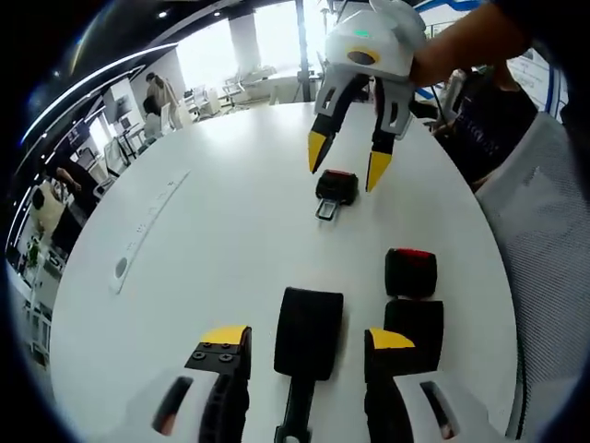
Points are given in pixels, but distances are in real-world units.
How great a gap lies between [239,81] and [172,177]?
12.591ft

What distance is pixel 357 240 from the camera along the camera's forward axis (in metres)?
0.209

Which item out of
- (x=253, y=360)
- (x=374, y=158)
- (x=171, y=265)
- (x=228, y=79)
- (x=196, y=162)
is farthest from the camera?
(x=228, y=79)

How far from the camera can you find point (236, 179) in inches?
11.98

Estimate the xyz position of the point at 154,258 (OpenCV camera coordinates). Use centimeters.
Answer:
(-21.9, 3.4, 22.1)

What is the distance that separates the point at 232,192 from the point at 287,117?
1.109 feet

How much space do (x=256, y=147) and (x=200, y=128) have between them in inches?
15.56

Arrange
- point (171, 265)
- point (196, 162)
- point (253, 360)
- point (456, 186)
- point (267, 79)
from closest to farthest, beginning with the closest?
point (253, 360), point (171, 265), point (456, 186), point (196, 162), point (267, 79)

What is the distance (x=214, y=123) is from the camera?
0.572 metres

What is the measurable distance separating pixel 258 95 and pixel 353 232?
12.664ft

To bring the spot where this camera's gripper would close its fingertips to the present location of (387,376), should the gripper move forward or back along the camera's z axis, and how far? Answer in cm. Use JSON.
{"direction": "back", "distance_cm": 6.0}

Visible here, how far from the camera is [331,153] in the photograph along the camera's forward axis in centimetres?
32.6

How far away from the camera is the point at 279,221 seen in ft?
0.774

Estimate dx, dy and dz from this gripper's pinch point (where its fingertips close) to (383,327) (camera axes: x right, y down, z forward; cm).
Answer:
(6.6, 2.3, 3.5)

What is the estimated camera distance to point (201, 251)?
220 mm

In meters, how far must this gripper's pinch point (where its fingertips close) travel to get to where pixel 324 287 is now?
0.067

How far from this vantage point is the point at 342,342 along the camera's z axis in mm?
147

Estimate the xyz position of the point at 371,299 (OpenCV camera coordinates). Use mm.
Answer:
(61, 59, 168)

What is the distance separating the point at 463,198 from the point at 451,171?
7.8 centimetres

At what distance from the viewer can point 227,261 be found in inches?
8.17

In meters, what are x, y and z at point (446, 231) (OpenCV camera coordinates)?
(0.181, -0.006, 0.203)

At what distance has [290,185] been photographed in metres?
0.277

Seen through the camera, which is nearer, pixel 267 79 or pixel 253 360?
pixel 253 360

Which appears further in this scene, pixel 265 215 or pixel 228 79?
pixel 228 79

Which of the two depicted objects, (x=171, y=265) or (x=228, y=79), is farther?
(x=228, y=79)

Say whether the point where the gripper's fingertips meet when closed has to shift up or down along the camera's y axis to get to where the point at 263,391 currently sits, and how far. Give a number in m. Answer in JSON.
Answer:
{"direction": "down", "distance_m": 0.075}

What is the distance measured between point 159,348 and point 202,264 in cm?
11.8
